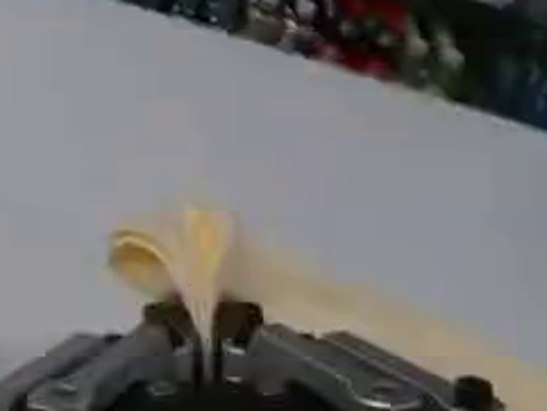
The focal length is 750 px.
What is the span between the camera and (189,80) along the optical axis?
1.616 feet

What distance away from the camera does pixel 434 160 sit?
53.2 centimetres

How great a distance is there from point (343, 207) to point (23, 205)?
186 mm

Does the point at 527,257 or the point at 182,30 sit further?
the point at 182,30

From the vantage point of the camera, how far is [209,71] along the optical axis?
0.514 meters

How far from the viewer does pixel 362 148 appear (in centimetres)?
50.5

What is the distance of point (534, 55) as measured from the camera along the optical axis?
51.81 inches

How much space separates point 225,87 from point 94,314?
24.0 cm

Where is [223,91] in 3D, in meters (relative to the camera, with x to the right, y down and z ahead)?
(-0.034, -0.076, 0.498)

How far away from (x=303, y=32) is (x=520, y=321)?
3.335 feet

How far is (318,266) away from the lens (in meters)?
0.387

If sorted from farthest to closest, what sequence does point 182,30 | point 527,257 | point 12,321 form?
point 182,30, point 527,257, point 12,321

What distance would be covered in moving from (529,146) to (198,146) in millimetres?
296

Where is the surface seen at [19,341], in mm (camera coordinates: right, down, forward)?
(-96, 51, 278)

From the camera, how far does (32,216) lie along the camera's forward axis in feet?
1.095

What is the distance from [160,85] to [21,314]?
0.223 meters

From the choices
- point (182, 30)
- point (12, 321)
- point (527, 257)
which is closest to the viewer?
point (12, 321)

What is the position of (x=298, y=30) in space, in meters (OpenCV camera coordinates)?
(0.042, -0.318, 1.359)

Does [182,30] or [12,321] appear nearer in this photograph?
[12,321]

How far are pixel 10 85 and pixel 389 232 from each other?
0.231 metres

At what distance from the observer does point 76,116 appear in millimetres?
412

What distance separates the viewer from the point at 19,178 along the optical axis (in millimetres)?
351
